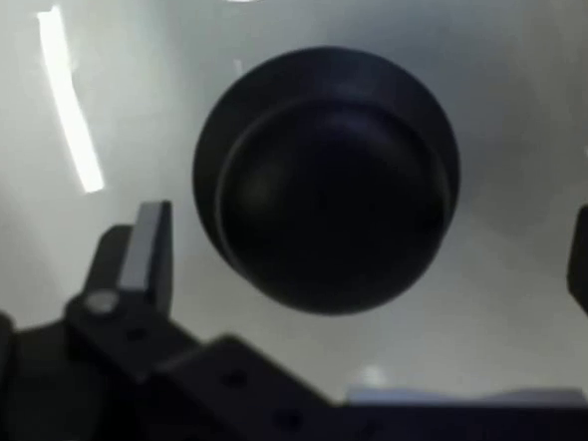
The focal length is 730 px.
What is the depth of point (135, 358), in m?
0.104
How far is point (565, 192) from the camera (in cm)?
19.9
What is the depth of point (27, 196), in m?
0.207
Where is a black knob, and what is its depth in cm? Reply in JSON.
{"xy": [326, 148], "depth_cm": 14.5}
